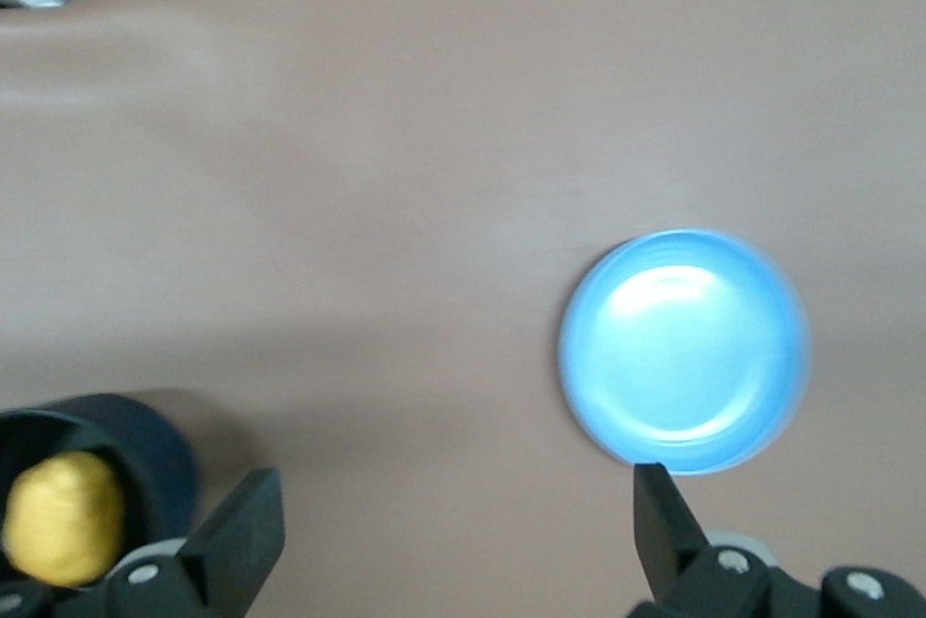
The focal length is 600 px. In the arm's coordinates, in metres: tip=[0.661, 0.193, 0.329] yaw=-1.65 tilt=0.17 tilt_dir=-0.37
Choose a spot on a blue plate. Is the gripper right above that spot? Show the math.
Blue plate: at (684, 340)
Spot straight below the gripper: (461, 350)
Offset right in the picture ≈ 0.186 m
Offset up in the picture ≈ 0.005 m
Picture right, in the arm's axes = (cos(yaw), sin(yaw)) = (cos(-1.65), sin(-1.65)) = (-0.079, -0.997)
Picture up, in the arm's axes = (-sin(yaw), cos(yaw)) = (0.997, -0.079)
Move = offset right × picture right + offset up × picture up = 0.186 × (-0.079, -0.997) + 0.005 × (0.997, -0.079) = (-0.010, -0.186) m
Target = tip + move = (0.661, 0.193) + (-0.010, -0.186) = (0.651, 0.007) m
Distance to move = √((-0.010)² + (-0.186)²) = 0.186 m
Lined up (within 0.02 m)? 0.186 ≥ 0.02, so no
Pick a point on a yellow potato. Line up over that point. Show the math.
Yellow potato: at (64, 526)
Spot straight below the gripper: (461, 350)
Offset right in the picture ≈ -0.263 m
Offset up in the picture ≈ -0.102 m
Picture right, in the arm's axes = (cos(yaw), sin(yaw)) = (cos(-1.65), sin(-1.65)) = (-0.079, -0.997)
Picture up, in the arm's axes = (-sin(yaw), cos(yaw)) = (0.997, -0.079)
Move = offset right × picture right + offset up × picture up = -0.263 × (-0.079, -0.997) + (-0.102) × (0.997, -0.079) = (-0.081, 0.270) m
Target = tip + move = (0.661, 0.193) + (-0.081, 0.270) = (0.580, 0.463) m
Distance to move = √((-0.081)² + 0.270²) = 0.282 m
Lined up before moving (within 0.02 m)? 0.282 ≥ 0.02, so no
